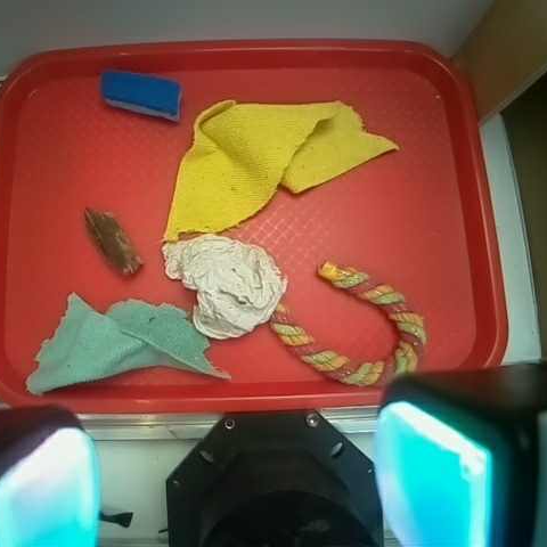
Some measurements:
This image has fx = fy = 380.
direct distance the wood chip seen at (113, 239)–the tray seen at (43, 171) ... 90 millimetres
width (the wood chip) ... 24 millimetres
